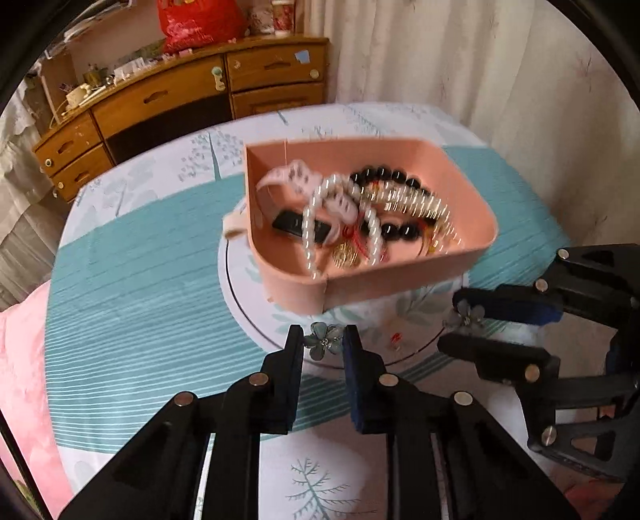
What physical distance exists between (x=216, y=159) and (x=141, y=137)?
0.71 meters

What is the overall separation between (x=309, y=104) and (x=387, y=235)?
32.47 inches

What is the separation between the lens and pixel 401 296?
168mm

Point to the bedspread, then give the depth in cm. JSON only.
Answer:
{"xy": [140, 300], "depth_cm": 15.6}

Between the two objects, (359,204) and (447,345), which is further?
(359,204)

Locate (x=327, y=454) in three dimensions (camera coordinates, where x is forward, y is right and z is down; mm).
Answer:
(115, 5, 107)

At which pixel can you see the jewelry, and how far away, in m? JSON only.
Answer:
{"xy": [371, 216], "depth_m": 0.164}

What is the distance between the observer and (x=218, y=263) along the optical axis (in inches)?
6.89

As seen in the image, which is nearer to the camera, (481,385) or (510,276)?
(481,385)

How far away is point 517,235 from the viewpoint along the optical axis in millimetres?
208

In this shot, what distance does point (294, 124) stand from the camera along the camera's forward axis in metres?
0.28

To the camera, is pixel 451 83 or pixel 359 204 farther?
pixel 451 83

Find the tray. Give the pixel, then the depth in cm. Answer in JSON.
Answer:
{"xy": [400, 280], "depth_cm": 14.7}

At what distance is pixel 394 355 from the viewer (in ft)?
0.48

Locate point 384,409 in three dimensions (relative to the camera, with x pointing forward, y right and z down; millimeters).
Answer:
(70, 21, 45)

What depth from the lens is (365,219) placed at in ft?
0.55

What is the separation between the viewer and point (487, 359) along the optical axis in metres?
0.08

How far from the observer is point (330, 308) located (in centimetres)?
16.0

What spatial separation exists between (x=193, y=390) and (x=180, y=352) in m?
0.03

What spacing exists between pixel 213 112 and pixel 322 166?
734 millimetres
